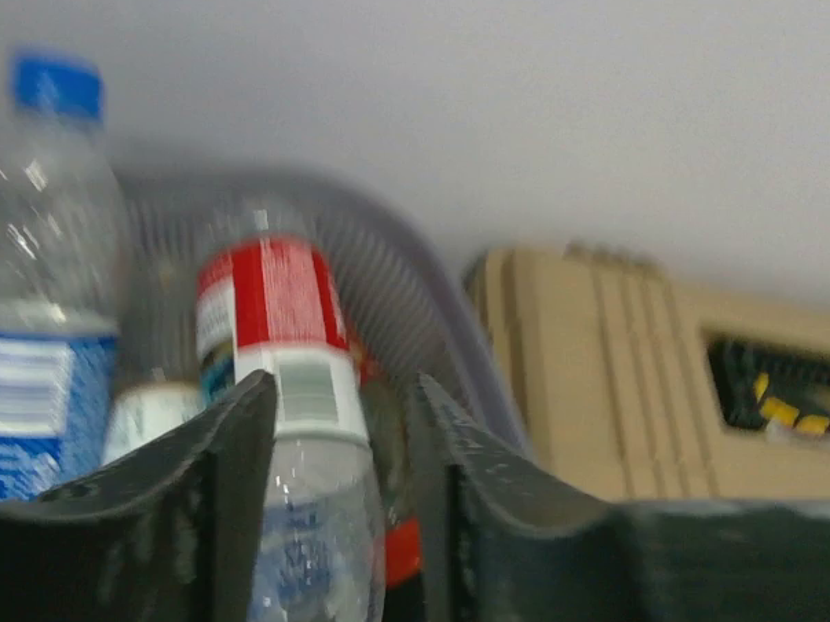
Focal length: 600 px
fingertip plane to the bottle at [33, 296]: 6.0 cm
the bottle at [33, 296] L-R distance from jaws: left: 11.6 cm
